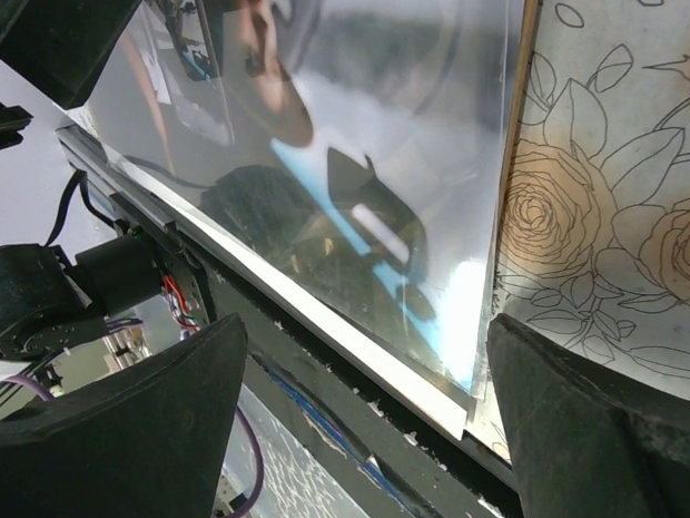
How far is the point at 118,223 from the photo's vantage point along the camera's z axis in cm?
48.7

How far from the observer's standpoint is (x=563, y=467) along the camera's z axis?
0.288 ft

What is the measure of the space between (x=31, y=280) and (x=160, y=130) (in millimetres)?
168

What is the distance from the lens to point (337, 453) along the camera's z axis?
316 millimetres

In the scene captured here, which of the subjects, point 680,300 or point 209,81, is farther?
point 209,81

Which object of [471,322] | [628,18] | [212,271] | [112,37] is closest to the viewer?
[628,18]

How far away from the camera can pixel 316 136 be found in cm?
18.3

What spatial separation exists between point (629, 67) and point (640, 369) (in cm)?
7.5

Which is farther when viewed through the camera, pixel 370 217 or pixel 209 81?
pixel 209 81

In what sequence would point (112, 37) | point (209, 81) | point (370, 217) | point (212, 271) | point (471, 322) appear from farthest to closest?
point (212, 271) > point (112, 37) > point (209, 81) > point (370, 217) > point (471, 322)

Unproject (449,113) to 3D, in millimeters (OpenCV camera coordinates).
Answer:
(28, -39, 128)

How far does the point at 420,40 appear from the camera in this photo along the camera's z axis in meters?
0.126

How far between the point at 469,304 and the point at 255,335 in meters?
0.231

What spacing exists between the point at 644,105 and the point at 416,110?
0.060 metres

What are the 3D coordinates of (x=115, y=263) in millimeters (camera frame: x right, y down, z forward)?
(-197, 4, 423)

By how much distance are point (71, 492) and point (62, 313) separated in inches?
14.65

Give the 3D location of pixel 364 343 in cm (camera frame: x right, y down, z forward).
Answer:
(0.9, 3.8, 21.7)

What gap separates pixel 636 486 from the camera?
0.207 ft

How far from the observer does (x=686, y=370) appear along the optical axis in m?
0.111

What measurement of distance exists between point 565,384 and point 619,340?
0.154 ft

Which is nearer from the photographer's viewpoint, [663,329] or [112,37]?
[663,329]

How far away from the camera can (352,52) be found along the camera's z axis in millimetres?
149

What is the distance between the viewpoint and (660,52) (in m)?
0.089
